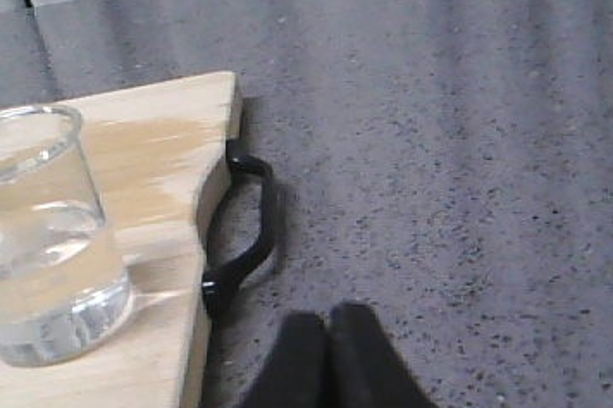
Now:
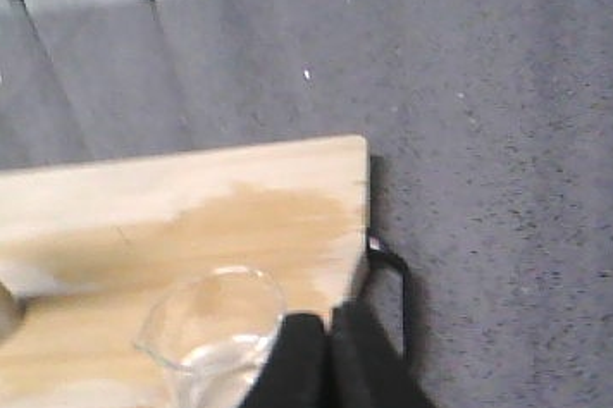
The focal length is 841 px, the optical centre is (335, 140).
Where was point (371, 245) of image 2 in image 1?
[233, 157]
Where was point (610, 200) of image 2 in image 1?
[496, 109]
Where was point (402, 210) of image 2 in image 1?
[273, 136]
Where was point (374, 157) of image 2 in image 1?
[248, 98]
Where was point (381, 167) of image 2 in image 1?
[255, 106]
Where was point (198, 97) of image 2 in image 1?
[65, 74]
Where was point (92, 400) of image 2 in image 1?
out of view
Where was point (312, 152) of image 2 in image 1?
[176, 91]
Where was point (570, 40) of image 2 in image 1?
out of view
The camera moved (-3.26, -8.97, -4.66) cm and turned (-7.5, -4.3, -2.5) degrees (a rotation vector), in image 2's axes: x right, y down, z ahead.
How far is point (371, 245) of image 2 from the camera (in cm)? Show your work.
Match in image 1: (233, 157)
Lens distortion: small
Without the rotation = (233, 157) rotated by (7.5, 4.3, 2.5) degrees = (298, 44)
Parallax in y = 44 - 245 = -201 px
Pixels from centre = 44 - 140 = -96 px
Depth = (focal length * move down - pixels from centre * move ahead) / parallax = (841 * (-8.97) - (-96) * (-4.66)) / (-201) = (-7543.77 - 447.36) / (-201) = -7991.13 / (-201) = 39.8 cm
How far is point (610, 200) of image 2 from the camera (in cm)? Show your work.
Match in image 1: (496, 109)
Lens distortion: small
Without the rotation = (496, 109) rotated by (7.5, 4.3, 2.5) degrees = (569, 5)
Parallax in y = 5 - 200 = -195 px
Pixels from centre = 5 - 140 = -135 px
Depth = (focal length * move down - pixels from centre * move ahead) / parallax = (841 * (-8.97) - (-135) * (-4.66)) / (-195) = (-7543.77 - 629.1) / (-195) = -8172.87 / (-195) = 41.9 cm
